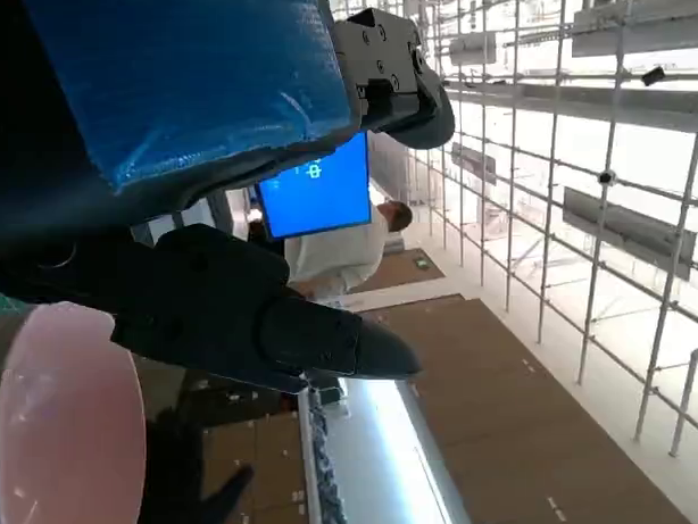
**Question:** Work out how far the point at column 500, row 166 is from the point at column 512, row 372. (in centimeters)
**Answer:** 187.3

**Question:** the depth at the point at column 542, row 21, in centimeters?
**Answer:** 304.2

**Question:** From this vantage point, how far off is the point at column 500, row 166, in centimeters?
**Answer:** 397.0

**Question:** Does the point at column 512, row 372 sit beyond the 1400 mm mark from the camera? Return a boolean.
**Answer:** True

